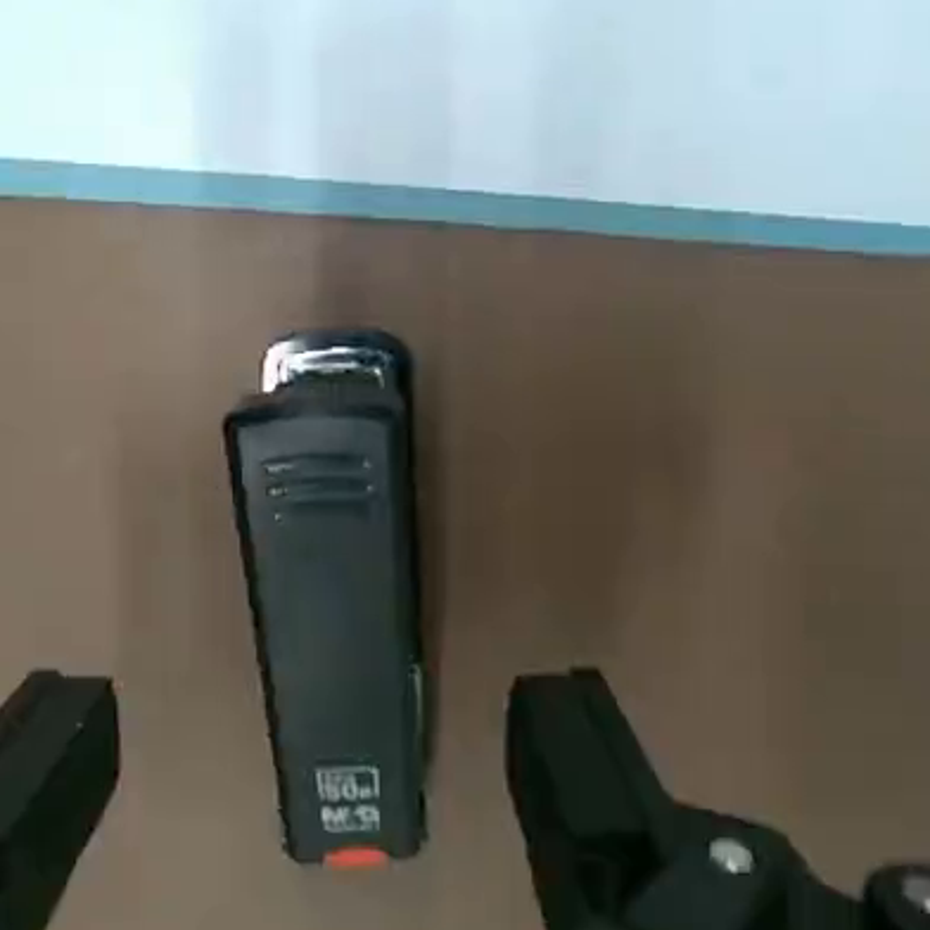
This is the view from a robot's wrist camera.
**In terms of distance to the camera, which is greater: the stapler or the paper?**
paper

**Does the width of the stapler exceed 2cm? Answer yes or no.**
Yes.

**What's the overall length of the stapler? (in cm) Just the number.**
12.6

